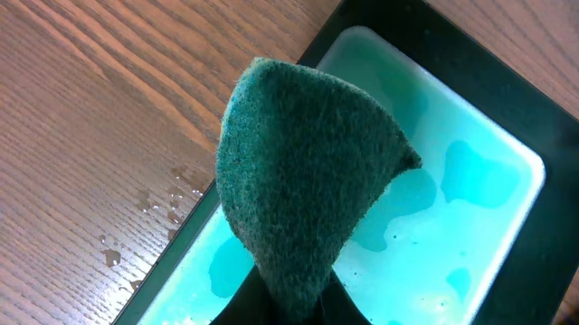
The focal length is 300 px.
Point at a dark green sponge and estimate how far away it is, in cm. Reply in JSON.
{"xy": [314, 152], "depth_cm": 7.2}
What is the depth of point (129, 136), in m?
0.169
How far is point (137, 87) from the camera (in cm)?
17.1
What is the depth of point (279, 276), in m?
0.069
